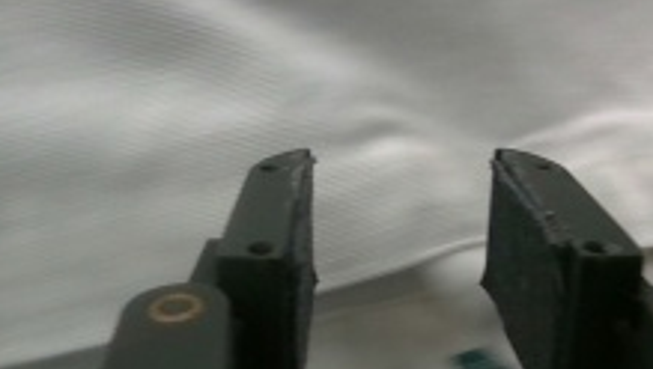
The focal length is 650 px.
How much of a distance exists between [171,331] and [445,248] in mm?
117

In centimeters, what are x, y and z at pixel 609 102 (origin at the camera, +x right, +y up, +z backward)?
(8.8, 2.6, -19.6)

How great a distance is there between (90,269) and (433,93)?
4.21 inches

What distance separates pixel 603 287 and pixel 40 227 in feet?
0.458

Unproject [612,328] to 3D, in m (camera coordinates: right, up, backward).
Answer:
(0.035, -0.018, -0.078)

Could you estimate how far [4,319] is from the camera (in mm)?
167

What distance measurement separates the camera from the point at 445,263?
0.175 metres

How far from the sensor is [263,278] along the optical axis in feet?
0.251

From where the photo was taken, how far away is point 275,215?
0.282ft

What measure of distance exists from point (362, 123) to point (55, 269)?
89mm

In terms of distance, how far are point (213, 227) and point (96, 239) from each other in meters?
0.029

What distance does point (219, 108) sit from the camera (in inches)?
7.02

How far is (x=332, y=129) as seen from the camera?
0.596ft

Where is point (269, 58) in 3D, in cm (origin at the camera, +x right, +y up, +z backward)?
(-1.6, 3.6, -18.5)

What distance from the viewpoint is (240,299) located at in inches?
3.03

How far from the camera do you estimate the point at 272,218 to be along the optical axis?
8.5 centimetres

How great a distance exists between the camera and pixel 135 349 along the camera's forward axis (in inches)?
2.59
